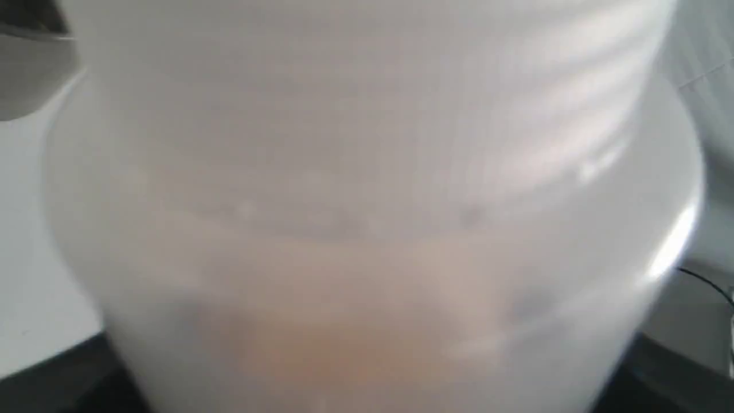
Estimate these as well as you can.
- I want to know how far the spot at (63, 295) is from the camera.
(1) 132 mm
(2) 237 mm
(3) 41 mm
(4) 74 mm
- (2)
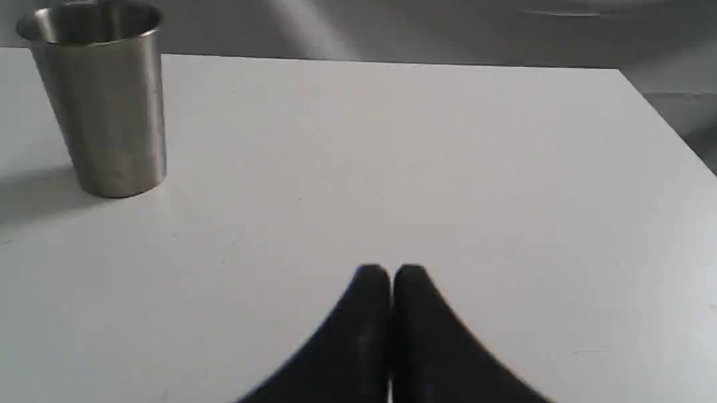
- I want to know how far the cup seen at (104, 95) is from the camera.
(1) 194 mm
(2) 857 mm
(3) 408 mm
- (3)
